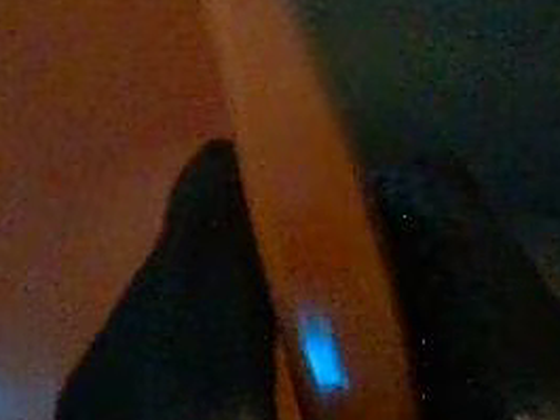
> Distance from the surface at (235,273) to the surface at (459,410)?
Estimated: 2.0 cm.
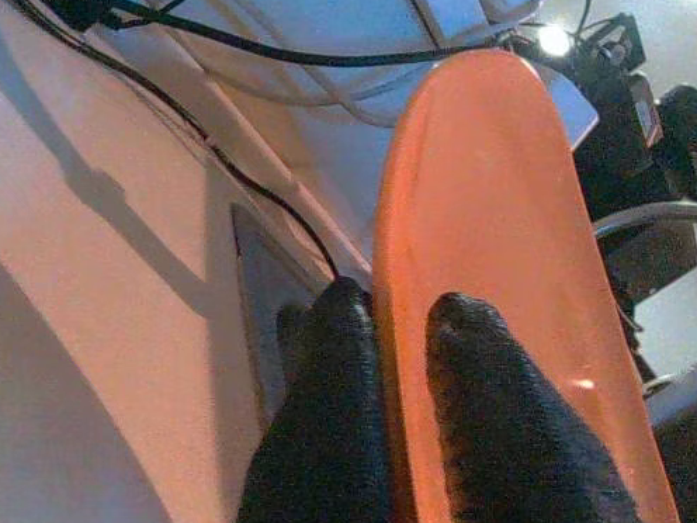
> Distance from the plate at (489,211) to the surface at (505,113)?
Estimated: 3.3 cm.
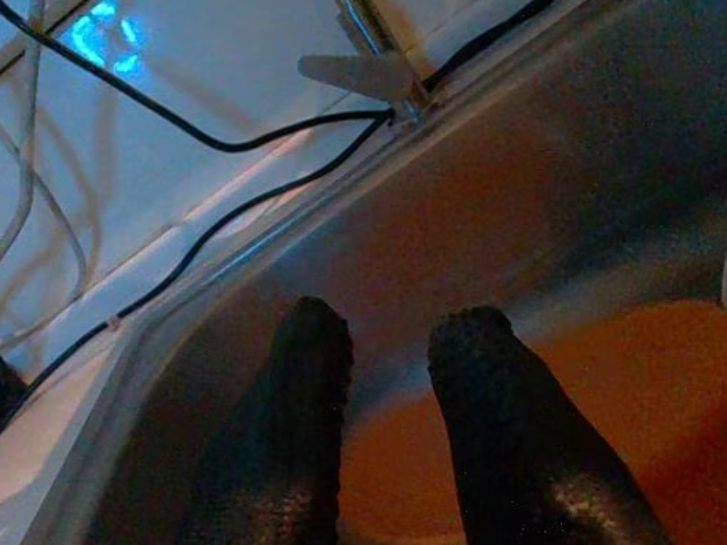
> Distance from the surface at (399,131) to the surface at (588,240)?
Estimated: 13.6 cm.
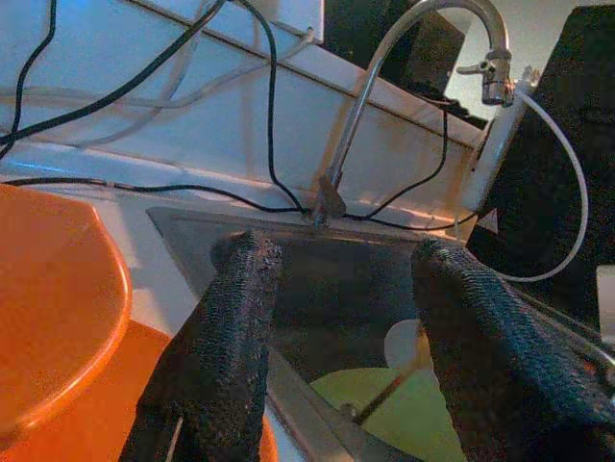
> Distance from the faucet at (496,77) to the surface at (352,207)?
Estimated: 30.7 cm.
